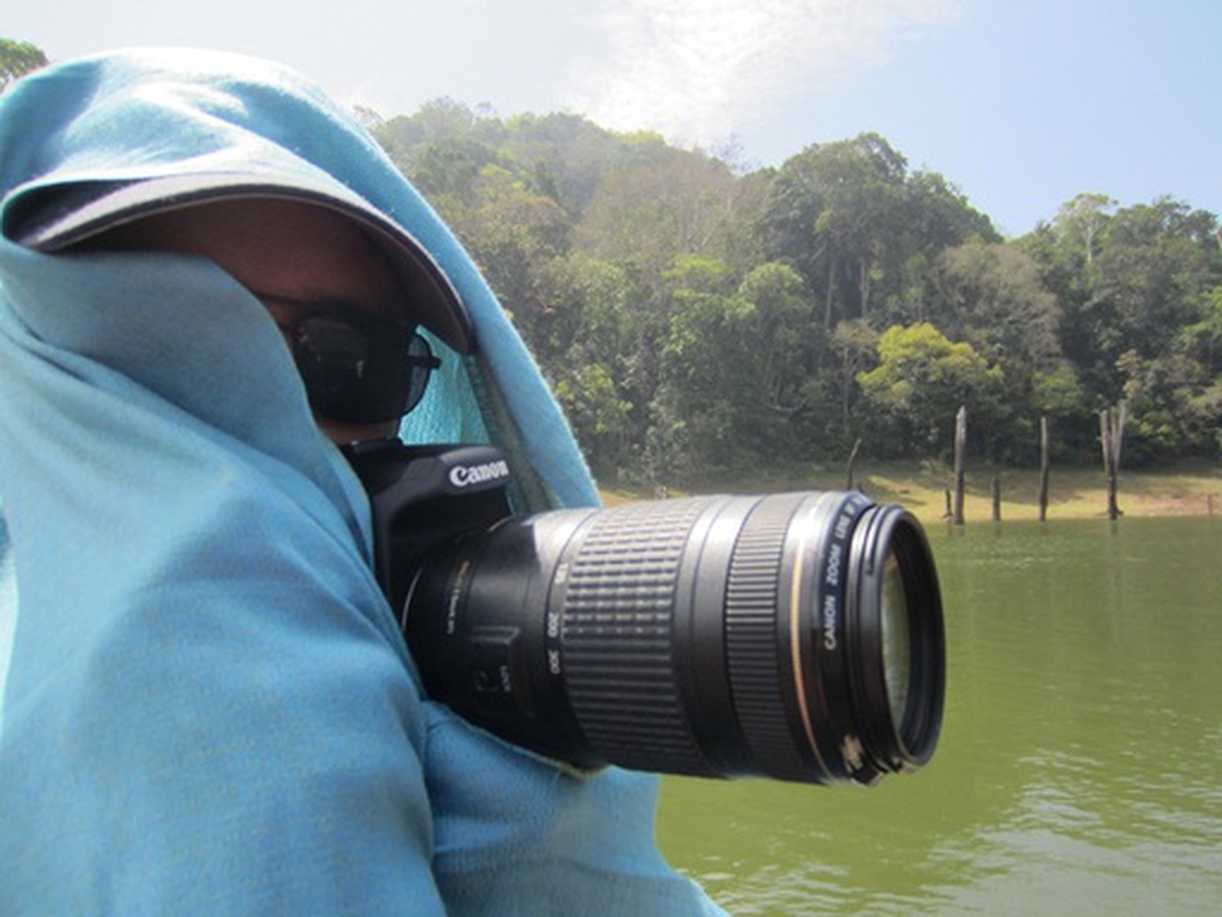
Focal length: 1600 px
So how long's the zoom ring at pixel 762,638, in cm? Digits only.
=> 8.2
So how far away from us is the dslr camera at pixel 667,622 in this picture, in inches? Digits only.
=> 19.8
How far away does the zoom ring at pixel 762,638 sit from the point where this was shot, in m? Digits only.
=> 0.488
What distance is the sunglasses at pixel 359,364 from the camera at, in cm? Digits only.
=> 55.5
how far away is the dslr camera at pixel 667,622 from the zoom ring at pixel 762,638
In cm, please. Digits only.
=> 3.2
